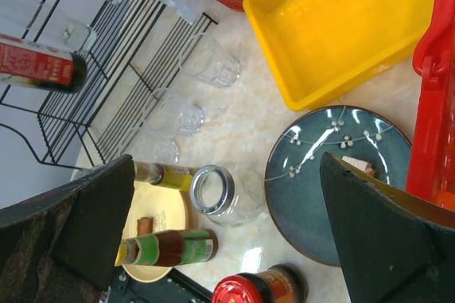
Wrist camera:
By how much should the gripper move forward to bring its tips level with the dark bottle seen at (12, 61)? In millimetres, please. 231 millimeters.
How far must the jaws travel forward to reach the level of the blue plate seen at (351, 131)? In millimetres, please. 183 millimeters.
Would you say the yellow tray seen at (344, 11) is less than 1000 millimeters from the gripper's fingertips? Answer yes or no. Yes.
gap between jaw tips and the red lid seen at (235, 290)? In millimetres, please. 252 millimeters.
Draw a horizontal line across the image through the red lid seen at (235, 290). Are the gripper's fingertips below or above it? Above.
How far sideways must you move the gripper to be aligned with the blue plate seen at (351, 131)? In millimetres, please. Right by 166 millimeters.
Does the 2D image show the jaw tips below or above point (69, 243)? Above.
